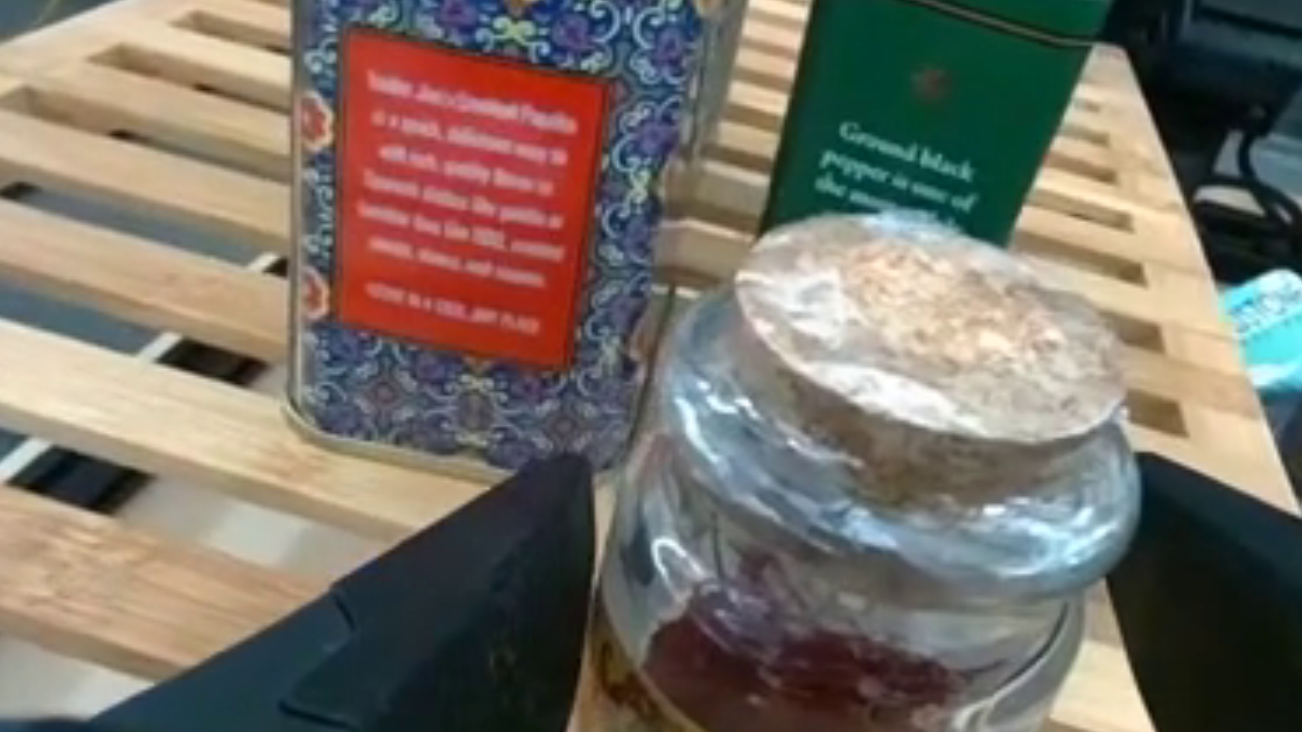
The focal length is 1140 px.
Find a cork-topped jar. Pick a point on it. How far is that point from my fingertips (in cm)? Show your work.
Where the fingertips would meet: at (828, 493), depth ≈ 11.0 cm
Cork-topped jar: at (873, 565), depth ≈ 7.7 cm
Ahead = object depth − fingertip depth = 7.7 − 11.0 = -3.3 cm
Right of the fingertips ≈ 0.0 cm
Down from the fingertips ≈ -0.1 cm
Distance = √(ahead² + right² + down²) = √((-3.3)² + 0.0² + (-0.1)²) = 3.3 cm
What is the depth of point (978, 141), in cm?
13.3
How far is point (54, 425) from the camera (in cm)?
13.4
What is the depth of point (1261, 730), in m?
0.077
